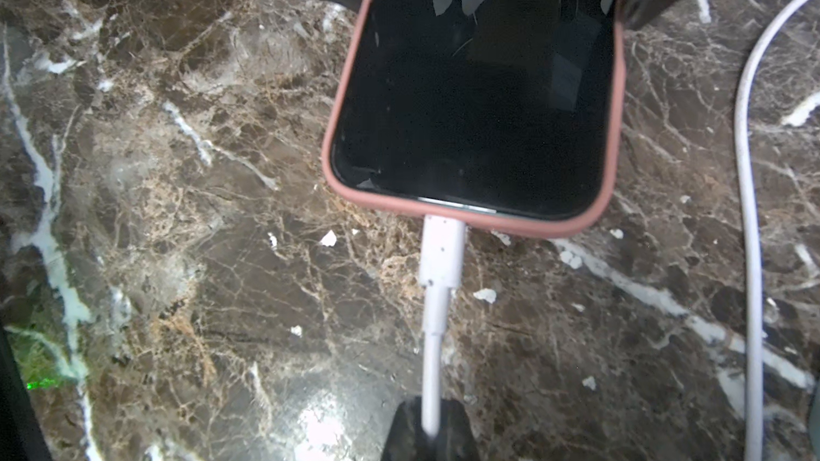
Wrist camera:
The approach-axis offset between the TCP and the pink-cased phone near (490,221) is 1 centimetre.
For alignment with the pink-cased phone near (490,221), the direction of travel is right.
